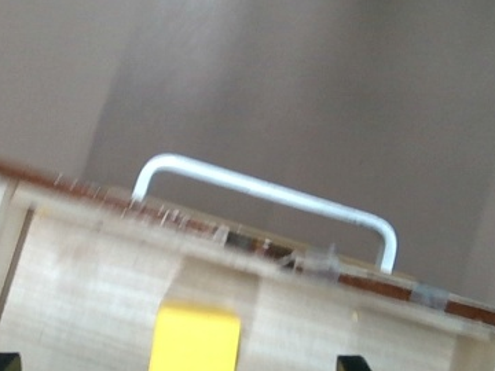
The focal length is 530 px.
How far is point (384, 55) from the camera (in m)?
0.481
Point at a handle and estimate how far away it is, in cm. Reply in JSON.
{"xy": [389, 252], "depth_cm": 35.3}
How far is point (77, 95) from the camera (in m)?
0.480
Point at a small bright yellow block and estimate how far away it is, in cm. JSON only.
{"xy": [194, 355], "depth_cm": 32.0}
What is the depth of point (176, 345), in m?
0.320
